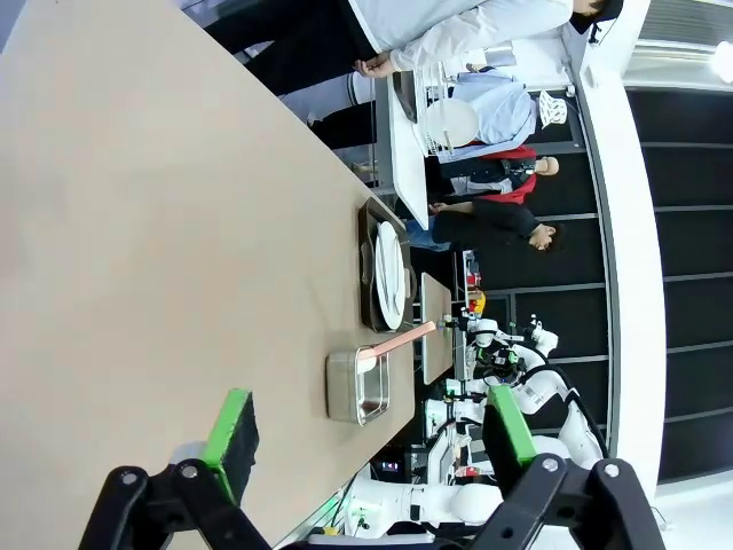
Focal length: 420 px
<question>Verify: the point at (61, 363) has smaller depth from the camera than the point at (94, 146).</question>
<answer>Yes</answer>
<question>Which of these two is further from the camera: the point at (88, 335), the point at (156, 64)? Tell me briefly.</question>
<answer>The point at (156, 64), I'd say.</answer>
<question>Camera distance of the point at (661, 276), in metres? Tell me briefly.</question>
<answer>Around 3.786 m.</answer>
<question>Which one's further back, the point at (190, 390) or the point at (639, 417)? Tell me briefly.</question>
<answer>My answer is the point at (639, 417).</answer>
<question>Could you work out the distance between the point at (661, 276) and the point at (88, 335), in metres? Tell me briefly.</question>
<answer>Roughly 4.952 m.</answer>
